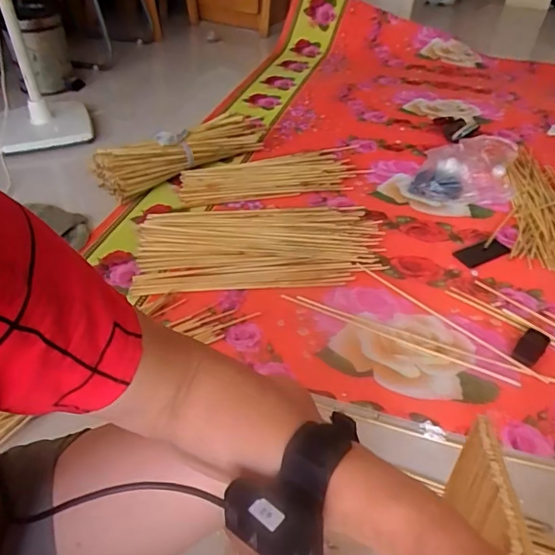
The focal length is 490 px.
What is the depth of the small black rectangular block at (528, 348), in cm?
110.8
